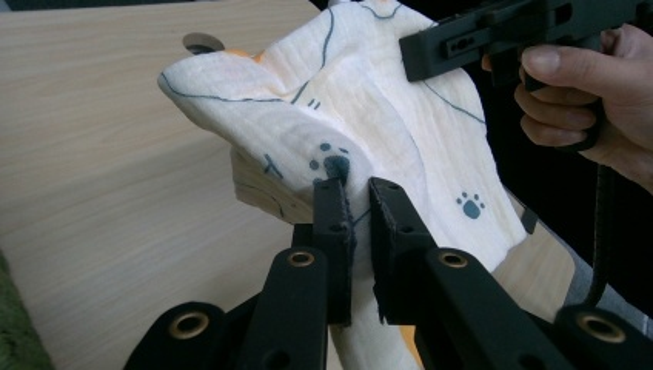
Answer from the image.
> Which has the larger depth value, the cloth @ (370,108) or the surface at (578,28)?
surface at (578,28)
> Tell me the distance from the camera to the surface at (20,338). [cm]
18.2
> closer one? the surface at (122,309) / the surface at (139,196)
surface at (122,309)
> How far is the surface at (342,22) from me, looking through this camera? [cm]
15.4
> Okay, the surface at (219,100) versus the surface at (122,253): which one's closer to the camera?
surface at (219,100)
